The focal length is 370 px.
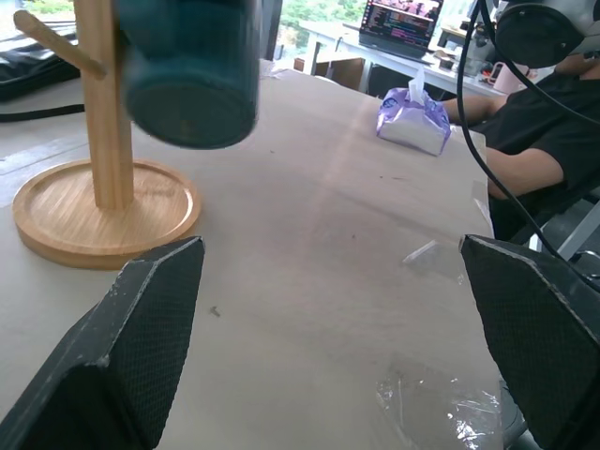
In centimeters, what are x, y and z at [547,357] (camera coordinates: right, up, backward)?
(4.4, -2.4, -6.6)

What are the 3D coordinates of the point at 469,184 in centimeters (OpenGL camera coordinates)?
(21.9, 5.6, -48.2)

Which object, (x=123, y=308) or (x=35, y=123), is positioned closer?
(x=123, y=308)

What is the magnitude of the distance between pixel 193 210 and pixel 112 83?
105 millimetres

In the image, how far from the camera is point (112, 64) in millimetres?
205

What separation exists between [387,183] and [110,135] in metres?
0.30

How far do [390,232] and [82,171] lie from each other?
26.7cm

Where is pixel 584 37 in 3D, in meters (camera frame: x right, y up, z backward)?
(0.215, 0.144, -0.279)

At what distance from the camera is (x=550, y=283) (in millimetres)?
70

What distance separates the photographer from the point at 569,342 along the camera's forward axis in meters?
0.06

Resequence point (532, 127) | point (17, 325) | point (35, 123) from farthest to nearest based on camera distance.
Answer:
point (532, 127) > point (35, 123) > point (17, 325)

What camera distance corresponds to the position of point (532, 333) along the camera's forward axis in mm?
71

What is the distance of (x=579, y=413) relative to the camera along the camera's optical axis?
0.06 meters

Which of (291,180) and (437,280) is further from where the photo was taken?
(291,180)

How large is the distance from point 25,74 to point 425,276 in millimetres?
423

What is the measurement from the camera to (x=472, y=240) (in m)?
0.10

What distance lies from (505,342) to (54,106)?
446mm

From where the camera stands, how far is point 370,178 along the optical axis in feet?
1.41

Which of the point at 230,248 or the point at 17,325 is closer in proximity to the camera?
the point at 17,325

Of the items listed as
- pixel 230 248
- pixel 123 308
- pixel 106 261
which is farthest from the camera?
pixel 230 248

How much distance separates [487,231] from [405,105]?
0.23 metres

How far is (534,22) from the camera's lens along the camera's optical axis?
28.2 cm

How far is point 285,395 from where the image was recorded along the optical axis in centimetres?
19.4
